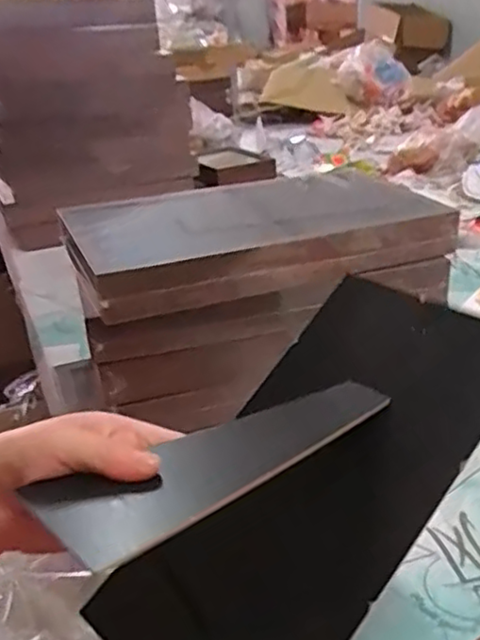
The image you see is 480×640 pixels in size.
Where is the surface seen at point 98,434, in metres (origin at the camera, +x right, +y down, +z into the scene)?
(-0.075, 0.061, 0.355)

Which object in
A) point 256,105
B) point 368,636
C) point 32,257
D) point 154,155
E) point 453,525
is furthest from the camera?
point 256,105

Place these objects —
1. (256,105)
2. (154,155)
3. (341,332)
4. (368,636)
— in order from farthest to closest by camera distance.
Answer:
(256,105) > (154,155) > (341,332) > (368,636)

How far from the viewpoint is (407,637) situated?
0.447 metres

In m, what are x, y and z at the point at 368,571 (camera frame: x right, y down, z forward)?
(0.074, 0.145, 0.369)

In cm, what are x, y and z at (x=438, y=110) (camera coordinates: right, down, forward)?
(66.0, -69.2, 217.7)

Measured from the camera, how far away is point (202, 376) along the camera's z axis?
2.041 feet

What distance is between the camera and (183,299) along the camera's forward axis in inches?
22.23

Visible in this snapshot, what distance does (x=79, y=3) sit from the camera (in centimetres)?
119.9

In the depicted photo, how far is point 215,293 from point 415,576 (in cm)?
28.7

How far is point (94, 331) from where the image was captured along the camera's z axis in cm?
56.9

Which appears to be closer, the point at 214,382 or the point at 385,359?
the point at 385,359

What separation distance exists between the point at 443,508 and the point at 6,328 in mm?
1256

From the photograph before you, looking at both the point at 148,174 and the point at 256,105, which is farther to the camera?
the point at 256,105

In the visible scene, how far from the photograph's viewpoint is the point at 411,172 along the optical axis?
5.071ft

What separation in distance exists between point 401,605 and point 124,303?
0.314 metres

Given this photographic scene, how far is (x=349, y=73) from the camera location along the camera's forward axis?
2.317m

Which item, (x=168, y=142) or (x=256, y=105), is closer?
(x=168, y=142)

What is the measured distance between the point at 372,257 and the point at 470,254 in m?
0.603

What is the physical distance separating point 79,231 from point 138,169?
2.443 ft

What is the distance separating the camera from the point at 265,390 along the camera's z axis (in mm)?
505

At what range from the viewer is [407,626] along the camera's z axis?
1.480ft

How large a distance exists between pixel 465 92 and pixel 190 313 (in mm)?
1958
